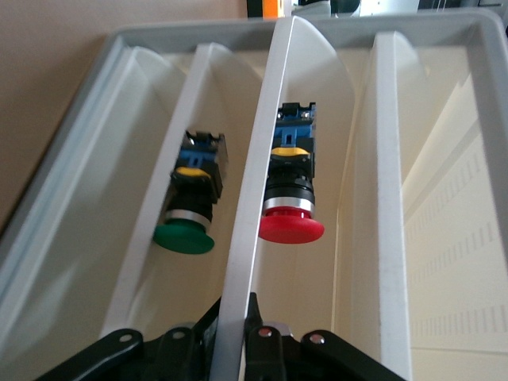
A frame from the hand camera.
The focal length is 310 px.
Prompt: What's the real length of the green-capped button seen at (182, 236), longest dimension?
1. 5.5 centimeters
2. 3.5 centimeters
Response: 2.

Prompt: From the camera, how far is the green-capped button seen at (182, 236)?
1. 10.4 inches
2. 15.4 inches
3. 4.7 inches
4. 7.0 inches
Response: 4.

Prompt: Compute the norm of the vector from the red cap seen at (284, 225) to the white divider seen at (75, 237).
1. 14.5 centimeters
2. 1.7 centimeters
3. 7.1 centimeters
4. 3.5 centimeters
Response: 1.

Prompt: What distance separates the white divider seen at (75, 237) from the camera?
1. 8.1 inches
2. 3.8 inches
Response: 1.

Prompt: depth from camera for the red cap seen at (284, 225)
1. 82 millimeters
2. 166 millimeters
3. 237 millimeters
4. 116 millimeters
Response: 2.

